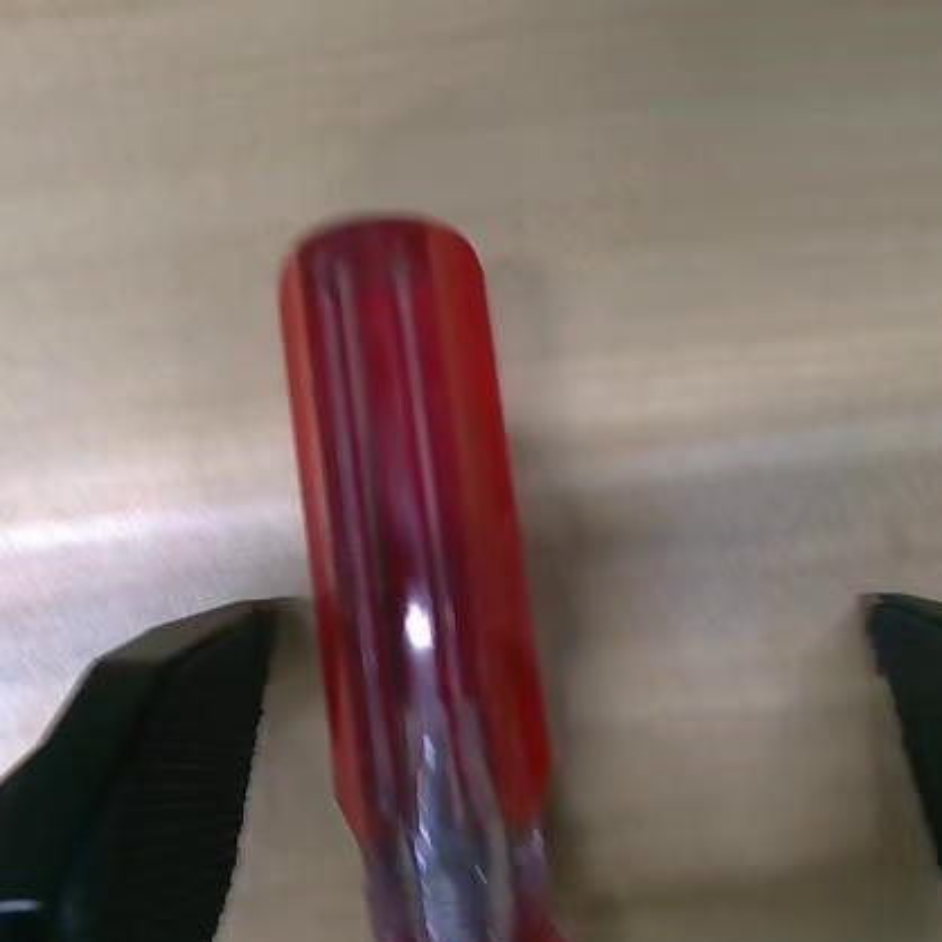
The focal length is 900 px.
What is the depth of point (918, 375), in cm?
10.7
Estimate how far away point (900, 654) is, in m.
0.090
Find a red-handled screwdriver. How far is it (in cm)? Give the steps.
Position in the image: (418, 656)
Opposite edges: (320, 663), (535, 635)
Size in pixels = √((535 − 320)² + (663 − 635)²) = 217 px
Actual size ≈ 2.3 cm
Distance = focal length × actual size ÷ size in pixels = 900 × 2.3 ÷ 217 = 9.5 cm
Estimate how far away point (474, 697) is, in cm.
9.0
